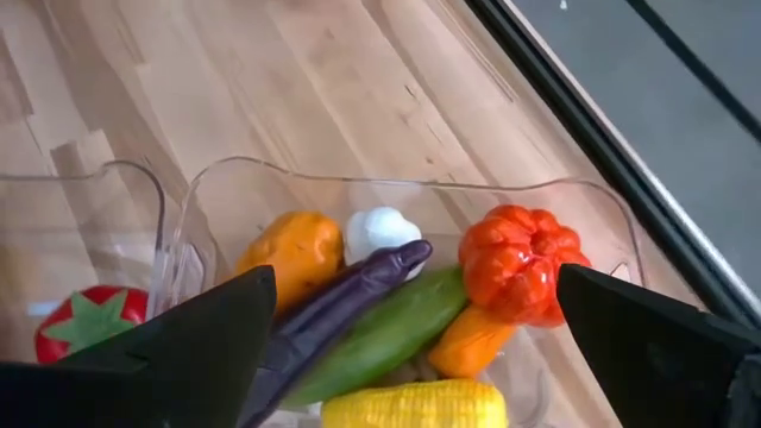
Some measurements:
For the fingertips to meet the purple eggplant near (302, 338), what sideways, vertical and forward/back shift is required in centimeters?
5.8 cm to the left, 8.4 cm down, 8.2 cm forward
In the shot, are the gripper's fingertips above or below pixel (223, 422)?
above
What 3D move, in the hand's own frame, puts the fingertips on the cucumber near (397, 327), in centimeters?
0.4 cm to the left, 10.4 cm down, 12.0 cm forward
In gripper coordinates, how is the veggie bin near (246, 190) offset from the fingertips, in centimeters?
12.8 cm to the left, 3.7 cm down, 21.3 cm forward
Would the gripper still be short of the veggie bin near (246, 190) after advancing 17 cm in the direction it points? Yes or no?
yes
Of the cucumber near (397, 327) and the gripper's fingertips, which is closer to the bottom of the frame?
the cucumber near (397, 327)
